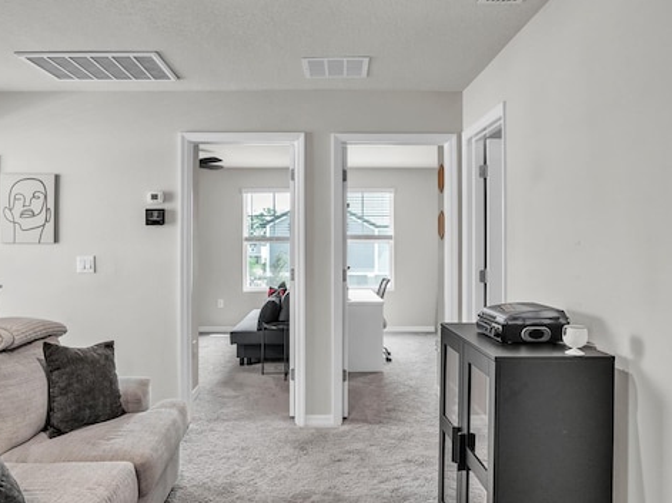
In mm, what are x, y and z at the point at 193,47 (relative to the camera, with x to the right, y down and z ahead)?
(-842, -1202, 3094)

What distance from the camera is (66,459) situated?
87.7 inches

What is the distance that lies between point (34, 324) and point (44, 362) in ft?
0.77

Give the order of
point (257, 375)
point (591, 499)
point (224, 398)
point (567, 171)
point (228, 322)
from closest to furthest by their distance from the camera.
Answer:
point (591, 499)
point (567, 171)
point (224, 398)
point (257, 375)
point (228, 322)

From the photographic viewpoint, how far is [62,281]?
4.00 meters

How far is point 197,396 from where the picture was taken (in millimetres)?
4770

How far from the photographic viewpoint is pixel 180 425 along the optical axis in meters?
2.78

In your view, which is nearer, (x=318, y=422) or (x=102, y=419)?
(x=102, y=419)

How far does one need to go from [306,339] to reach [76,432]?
1843 mm

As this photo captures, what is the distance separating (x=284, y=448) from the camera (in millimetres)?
3559

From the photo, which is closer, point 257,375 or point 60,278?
point 60,278

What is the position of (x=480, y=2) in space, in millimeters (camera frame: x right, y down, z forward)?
(684, -1188, 2528)

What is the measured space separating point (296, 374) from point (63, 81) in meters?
2.73

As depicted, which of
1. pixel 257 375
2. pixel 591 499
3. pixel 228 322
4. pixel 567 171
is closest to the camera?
pixel 591 499

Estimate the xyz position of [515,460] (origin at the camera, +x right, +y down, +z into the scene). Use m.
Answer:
(0.63, 0.74, 1.89)

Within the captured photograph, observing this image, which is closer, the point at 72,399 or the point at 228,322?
the point at 72,399

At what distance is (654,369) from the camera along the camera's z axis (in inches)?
68.2

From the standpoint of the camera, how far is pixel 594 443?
190 centimetres

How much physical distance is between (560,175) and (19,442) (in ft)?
8.83

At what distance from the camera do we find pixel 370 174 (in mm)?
8390

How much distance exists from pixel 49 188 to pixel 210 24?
2.05 m

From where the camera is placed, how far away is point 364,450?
3524mm

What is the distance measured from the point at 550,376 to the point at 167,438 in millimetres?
1756
